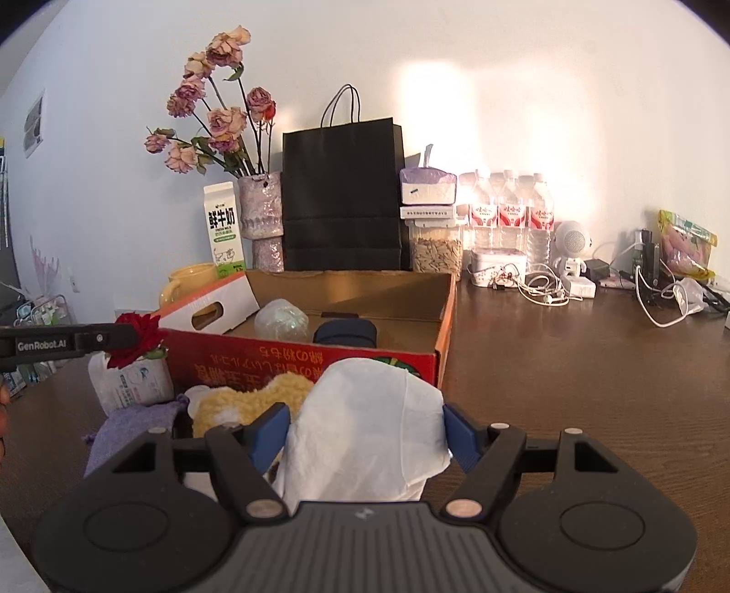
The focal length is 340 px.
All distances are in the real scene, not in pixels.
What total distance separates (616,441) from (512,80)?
707 millimetres

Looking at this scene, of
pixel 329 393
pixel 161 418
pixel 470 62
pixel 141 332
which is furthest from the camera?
pixel 470 62

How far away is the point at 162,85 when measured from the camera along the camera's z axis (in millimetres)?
724

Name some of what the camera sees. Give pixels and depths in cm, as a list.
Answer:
- rose (143, 336): 21.9 cm
- purple cloth (128, 427): 23.0 cm
- white crumpled bag (365, 429): 12.4 cm
- yellow fluffy toy (253, 404): 21.0 cm
- white plastic bottle (132, 381): 27.5 cm

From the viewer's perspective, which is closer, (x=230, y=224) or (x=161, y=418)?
(x=161, y=418)

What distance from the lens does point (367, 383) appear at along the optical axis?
14.1 cm

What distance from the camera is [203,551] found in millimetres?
41

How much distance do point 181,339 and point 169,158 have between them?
0.507 metres

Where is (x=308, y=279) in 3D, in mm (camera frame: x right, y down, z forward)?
(-85, -72, 491)

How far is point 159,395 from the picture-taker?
0.296 m

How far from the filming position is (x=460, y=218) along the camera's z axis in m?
0.593

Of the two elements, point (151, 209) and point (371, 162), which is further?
point (151, 209)

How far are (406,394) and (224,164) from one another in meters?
0.738

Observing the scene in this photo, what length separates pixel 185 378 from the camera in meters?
0.336

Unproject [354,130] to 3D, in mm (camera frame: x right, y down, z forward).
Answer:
(-23, -389, 585)

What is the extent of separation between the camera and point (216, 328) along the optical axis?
443mm

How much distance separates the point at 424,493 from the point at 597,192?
72.6 centimetres

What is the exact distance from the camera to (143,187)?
0.885 meters
